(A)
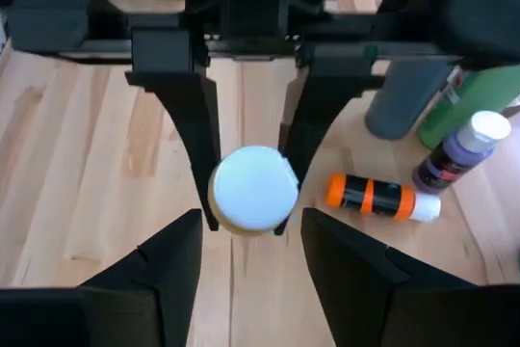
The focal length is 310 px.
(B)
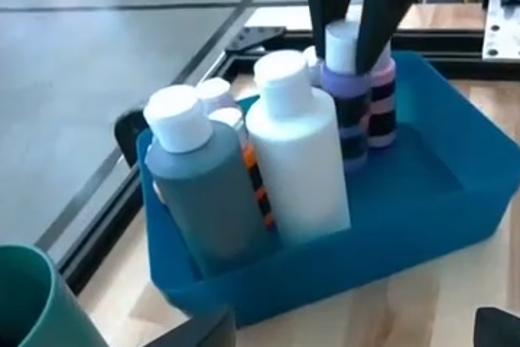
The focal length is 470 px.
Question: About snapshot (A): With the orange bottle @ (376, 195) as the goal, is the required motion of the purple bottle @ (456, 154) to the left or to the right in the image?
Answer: left

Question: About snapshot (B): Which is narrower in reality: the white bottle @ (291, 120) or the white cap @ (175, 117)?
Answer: the white cap

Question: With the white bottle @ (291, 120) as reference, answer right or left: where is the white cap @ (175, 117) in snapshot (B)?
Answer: left

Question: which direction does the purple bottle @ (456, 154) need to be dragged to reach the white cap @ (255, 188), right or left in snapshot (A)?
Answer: left

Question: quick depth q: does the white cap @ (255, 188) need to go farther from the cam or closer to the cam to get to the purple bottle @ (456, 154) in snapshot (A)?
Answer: farther

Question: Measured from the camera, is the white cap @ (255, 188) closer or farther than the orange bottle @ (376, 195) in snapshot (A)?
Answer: closer

